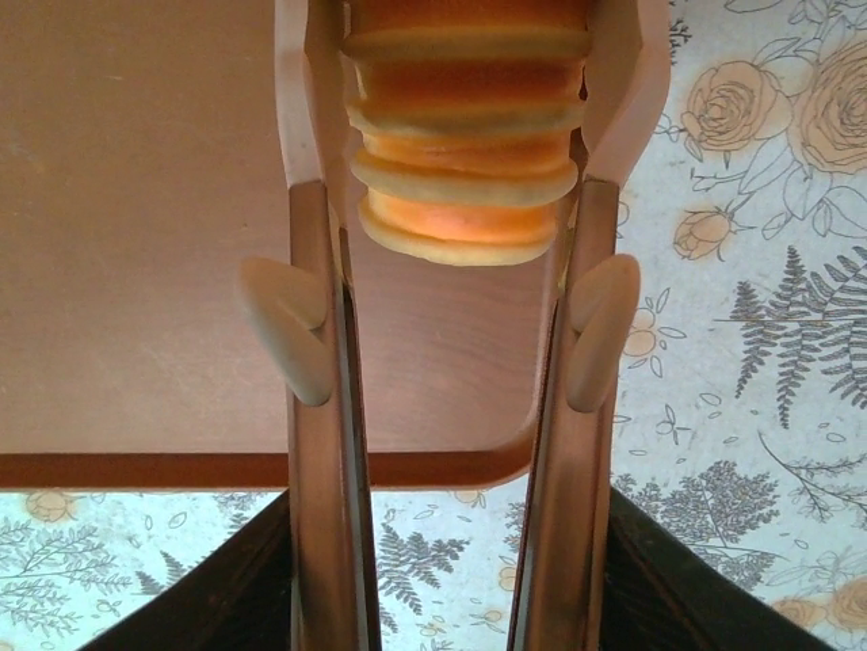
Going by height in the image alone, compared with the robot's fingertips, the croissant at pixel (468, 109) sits higher.
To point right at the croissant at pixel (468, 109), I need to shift 0.1 inches to the right and 2.5 inches up.
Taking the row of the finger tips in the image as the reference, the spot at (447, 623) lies below it.
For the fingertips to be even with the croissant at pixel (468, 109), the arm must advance 1.2 inches.
